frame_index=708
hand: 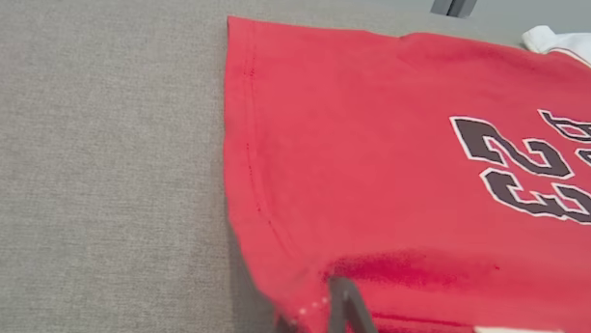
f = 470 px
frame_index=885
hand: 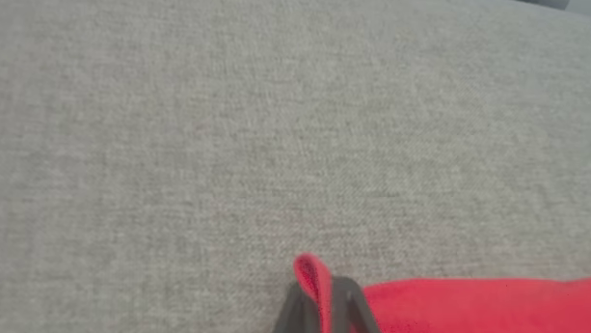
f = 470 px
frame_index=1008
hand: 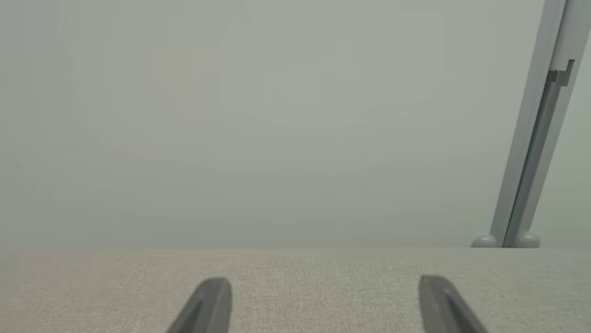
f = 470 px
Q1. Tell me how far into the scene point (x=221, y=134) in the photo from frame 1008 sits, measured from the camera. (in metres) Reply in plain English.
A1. The depth is 0.648 meters.

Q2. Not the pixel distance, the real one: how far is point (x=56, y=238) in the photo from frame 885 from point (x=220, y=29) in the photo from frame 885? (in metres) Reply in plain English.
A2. It's about 0.085 meters.

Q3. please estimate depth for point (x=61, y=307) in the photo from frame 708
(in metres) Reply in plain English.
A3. Maybe 0.193 meters.

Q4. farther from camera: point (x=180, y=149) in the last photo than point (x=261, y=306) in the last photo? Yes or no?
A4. yes

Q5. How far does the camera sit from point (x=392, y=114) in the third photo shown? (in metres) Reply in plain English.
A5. Point (x=392, y=114) in the third photo shown sits about 0.648 meters away.

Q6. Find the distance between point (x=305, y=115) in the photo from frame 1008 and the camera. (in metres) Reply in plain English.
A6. Point (x=305, y=115) in the photo from frame 1008 sits about 0.645 meters away.

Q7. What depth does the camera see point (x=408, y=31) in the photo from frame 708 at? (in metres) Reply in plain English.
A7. Looks like 0.406 meters.

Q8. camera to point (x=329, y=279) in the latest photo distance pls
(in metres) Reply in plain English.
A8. Maybe 0.356 meters.

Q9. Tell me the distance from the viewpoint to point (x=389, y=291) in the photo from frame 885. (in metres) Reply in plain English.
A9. 0.100 meters or so.

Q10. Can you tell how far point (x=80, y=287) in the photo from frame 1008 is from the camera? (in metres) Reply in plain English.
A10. The depth is 0.352 meters.

